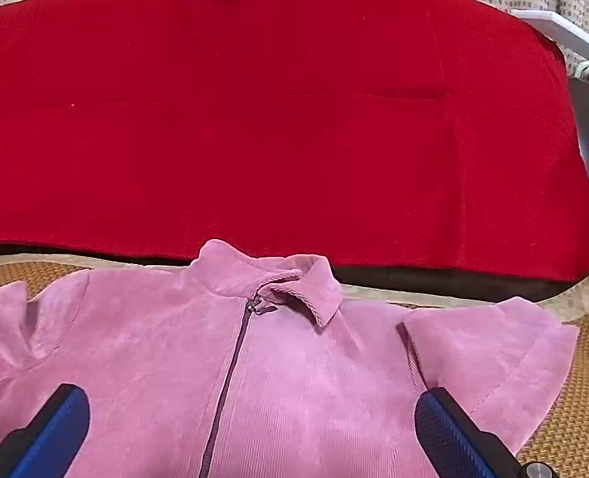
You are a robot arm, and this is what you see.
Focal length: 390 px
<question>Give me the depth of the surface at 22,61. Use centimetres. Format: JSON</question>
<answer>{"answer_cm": 58.0}</answer>
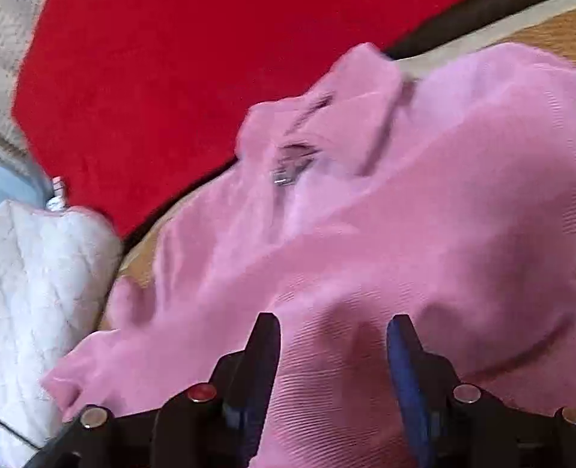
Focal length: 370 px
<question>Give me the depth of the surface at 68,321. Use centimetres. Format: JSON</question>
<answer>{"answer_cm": 57.4}</answer>
